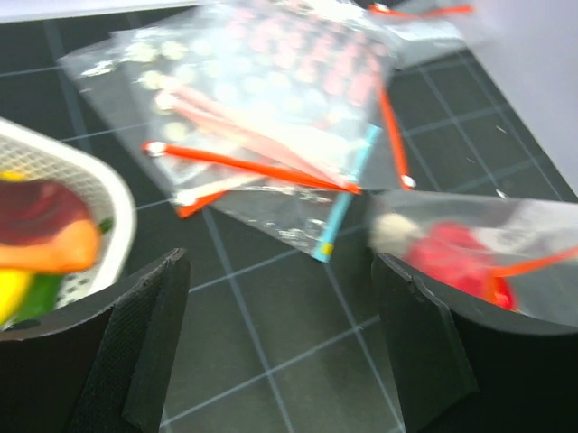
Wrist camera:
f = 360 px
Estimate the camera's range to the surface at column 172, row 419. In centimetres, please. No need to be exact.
It's 32 centimetres away.
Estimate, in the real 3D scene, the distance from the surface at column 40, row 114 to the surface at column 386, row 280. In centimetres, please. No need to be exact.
That's roughly 45 centimetres.
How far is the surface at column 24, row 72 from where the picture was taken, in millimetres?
426 millimetres or so.
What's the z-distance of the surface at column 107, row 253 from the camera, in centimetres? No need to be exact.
Roughly 28 centimetres from the viewpoint.
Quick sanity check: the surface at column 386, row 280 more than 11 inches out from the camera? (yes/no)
No
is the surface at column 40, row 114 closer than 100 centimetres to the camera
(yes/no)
Yes
